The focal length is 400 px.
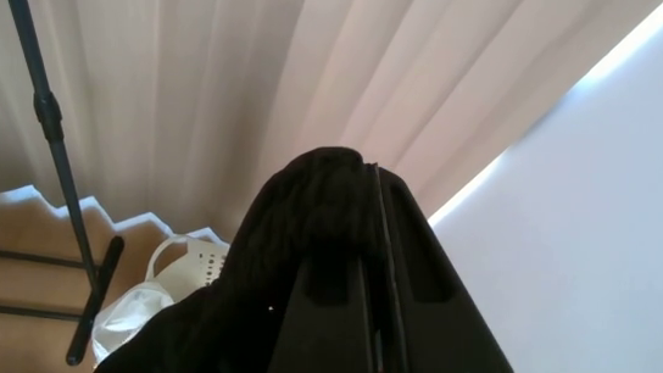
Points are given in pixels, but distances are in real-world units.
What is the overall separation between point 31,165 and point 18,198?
24.8 centimetres

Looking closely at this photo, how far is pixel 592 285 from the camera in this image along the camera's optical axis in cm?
73.6

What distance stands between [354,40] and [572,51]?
44.3 cm

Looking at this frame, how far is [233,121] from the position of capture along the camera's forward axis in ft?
3.412

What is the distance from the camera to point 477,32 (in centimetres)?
79.1

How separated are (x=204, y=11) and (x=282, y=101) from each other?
25.9cm

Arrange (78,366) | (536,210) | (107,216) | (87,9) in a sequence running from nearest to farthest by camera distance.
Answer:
(87,9)
(536,210)
(78,366)
(107,216)

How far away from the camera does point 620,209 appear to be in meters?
0.723

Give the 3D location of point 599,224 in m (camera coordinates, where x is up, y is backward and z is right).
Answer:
(-0.074, -0.756, 0.518)

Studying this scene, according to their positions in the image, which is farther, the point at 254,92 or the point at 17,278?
the point at 17,278

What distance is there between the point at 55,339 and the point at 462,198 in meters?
1.284

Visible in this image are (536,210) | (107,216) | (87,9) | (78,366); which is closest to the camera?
(87,9)

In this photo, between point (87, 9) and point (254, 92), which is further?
point (254, 92)

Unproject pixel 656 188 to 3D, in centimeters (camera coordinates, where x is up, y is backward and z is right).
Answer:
(-0.3, -67.2, 56.0)

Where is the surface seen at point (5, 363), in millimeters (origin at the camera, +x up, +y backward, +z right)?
(-488, -1080, -896)

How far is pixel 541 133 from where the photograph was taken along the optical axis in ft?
3.169

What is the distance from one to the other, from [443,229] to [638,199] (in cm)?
62.3

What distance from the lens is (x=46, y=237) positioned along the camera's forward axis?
1302 mm

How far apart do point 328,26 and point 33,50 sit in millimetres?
488

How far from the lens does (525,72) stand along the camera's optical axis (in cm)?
86.0

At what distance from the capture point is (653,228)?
26.01 inches

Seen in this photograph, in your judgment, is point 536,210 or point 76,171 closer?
point 536,210

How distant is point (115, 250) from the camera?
52.16 inches
